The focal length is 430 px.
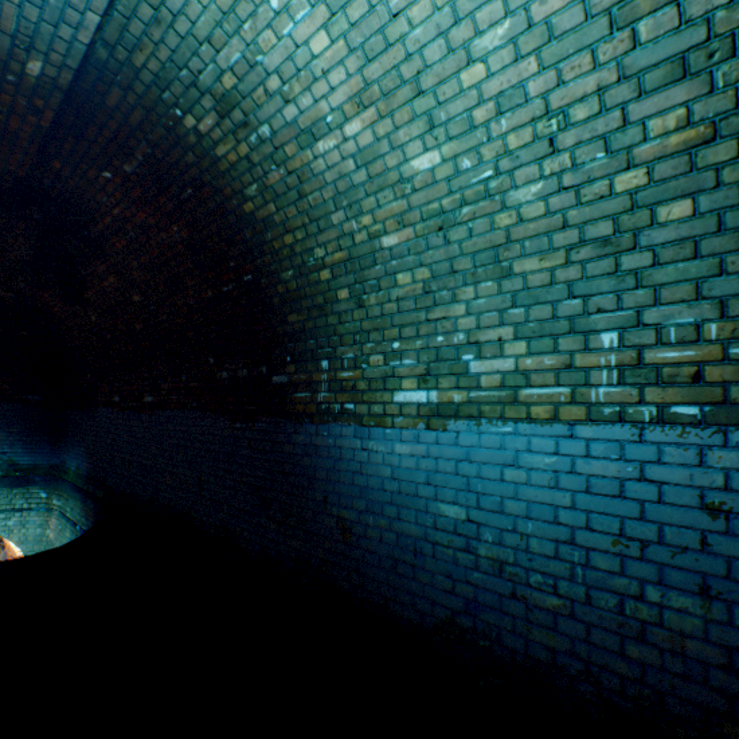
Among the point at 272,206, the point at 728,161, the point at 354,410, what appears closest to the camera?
the point at 728,161

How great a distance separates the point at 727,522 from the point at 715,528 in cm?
5

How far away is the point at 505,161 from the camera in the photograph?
2424mm

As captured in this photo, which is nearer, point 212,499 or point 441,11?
point 441,11

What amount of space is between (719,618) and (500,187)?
91.1 inches

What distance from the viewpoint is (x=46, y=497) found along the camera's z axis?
9.71 m

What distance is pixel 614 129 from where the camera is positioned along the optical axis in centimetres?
208

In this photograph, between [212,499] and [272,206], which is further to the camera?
[212,499]

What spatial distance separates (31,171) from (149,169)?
5.67ft

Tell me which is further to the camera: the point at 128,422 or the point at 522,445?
the point at 128,422

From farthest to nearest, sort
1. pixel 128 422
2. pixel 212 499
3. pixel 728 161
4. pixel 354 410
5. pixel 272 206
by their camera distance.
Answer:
pixel 128 422 → pixel 212 499 → pixel 272 206 → pixel 354 410 → pixel 728 161

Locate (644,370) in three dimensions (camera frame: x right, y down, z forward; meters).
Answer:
(1.32, 0.01, 2.10)

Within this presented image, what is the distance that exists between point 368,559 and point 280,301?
7.88ft

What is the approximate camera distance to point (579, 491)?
88.4 inches

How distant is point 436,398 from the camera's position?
2905 mm

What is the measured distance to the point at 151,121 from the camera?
360 cm

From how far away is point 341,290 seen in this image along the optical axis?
3.50 meters

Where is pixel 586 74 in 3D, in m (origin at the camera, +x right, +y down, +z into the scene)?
(0.99, -1.35, 2.06)

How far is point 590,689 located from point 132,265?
625cm

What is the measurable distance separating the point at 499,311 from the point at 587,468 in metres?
1.01

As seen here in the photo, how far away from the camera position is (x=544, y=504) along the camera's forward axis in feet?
7.73

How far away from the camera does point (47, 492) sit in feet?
31.9

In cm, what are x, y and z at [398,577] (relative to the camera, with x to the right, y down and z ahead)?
(20, 146, 296)
